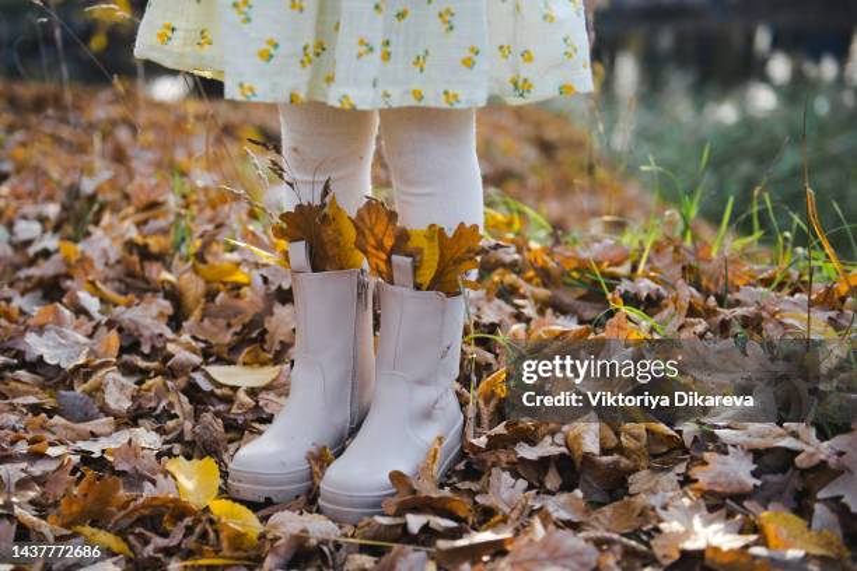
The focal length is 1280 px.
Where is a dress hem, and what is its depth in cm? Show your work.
Location: (374, 94)
Endpoints: (135, 56), (593, 90)
Size in pixels = sqrt((593 - 135)^2 + (90 - 56)^2) = 459 px
Real size ≈ 34.8 cm
Distance = focal length * real size / size in pixels = 1280 * 34.8 / 459 = 97.0 cm
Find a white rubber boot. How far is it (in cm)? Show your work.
Location: (314, 385)
Endpoints: (272, 500), (359, 270)
Size in pixels = sqrt((359 - 272)^2 + (500 - 270)^2) = 246 px
Real size ≈ 20.6 cm
Distance = focal length * real size / size in pixels = 1280 * 20.6 / 246 = 107.2 cm
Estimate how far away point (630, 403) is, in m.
1.099
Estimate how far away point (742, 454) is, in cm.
100.5
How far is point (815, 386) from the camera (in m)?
1.072
